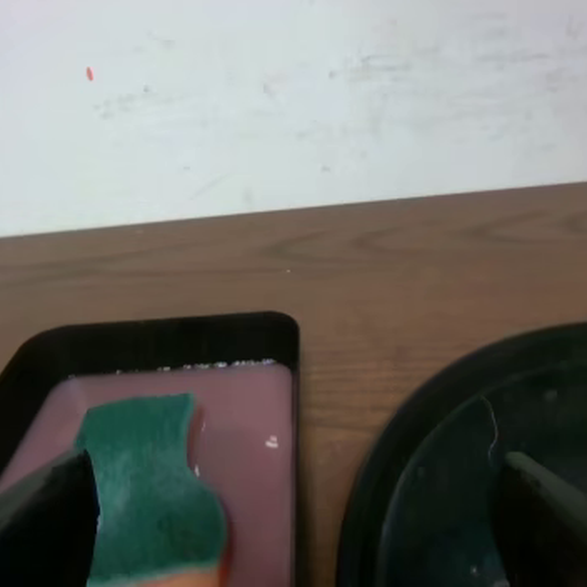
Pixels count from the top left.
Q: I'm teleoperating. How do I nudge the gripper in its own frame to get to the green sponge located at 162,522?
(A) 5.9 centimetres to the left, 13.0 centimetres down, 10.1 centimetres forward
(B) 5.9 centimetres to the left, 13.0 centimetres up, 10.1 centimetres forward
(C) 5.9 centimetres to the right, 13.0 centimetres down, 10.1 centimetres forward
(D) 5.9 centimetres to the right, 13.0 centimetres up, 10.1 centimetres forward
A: (A)
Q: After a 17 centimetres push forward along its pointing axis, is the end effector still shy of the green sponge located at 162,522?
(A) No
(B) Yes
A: (A)
